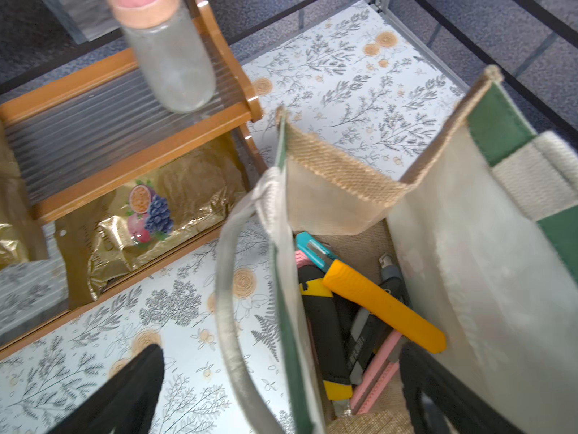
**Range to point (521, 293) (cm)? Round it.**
Point (521, 293) sits about 17 centimetres away.

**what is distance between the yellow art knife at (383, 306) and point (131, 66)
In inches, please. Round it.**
~15 inches

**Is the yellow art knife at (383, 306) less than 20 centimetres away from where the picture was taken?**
No

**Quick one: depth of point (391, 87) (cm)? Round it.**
Somewhere near 46 centimetres.

